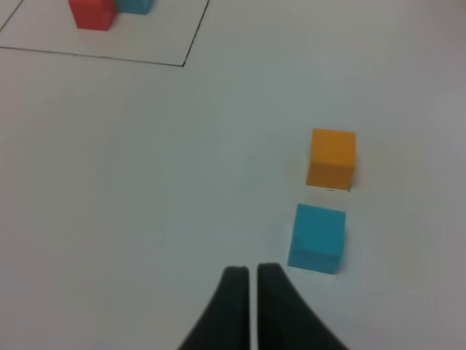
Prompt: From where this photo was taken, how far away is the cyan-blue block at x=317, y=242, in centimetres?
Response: ~35.0 cm

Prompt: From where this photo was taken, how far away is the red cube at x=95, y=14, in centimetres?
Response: ~53.7 cm

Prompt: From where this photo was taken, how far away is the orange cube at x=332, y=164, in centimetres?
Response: ~39.3 cm

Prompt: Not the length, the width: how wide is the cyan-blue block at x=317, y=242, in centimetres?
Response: ~4.0 cm

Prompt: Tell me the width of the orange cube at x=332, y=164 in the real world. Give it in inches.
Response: ~1.5 in

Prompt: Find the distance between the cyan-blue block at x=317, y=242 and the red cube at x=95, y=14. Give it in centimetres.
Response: ~38.9 cm

